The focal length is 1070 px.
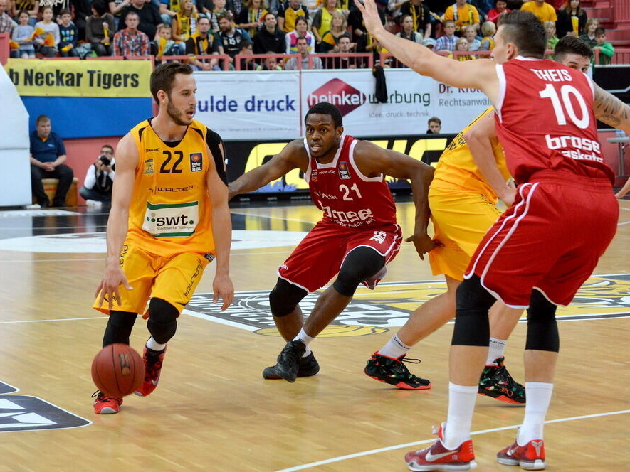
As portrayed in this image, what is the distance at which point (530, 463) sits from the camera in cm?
458

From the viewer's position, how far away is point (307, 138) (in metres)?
6.57

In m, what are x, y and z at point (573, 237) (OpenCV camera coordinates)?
(1.08, 0.01, 4.47)

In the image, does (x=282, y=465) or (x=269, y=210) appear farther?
(x=269, y=210)

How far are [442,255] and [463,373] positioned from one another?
6.41ft

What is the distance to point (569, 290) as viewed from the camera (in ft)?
15.3

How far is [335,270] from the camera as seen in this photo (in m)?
6.73

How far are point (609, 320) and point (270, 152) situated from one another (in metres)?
12.6

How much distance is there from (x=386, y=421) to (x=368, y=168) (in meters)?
1.75

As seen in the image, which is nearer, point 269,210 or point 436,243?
point 436,243

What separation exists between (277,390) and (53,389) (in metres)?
1.30

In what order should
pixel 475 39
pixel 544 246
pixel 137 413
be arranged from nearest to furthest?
pixel 544 246
pixel 137 413
pixel 475 39

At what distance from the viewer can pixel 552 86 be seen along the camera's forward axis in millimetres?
4593

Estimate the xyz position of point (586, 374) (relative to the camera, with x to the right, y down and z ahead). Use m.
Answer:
(1.67, 0.86, 6.61)

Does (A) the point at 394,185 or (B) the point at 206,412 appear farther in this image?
(A) the point at 394,185

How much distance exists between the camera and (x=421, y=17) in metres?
23.6

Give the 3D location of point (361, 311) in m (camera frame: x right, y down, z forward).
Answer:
(0.40, 0.64, 9.11)

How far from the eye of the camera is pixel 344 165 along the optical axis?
6605mm

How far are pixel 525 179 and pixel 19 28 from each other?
1694cm

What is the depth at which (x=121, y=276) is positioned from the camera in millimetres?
5493

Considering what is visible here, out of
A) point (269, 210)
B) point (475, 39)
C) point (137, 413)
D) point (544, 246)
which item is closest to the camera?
point (544, 246)

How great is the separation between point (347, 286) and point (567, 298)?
1.96 metres

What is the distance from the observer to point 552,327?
4804 mm
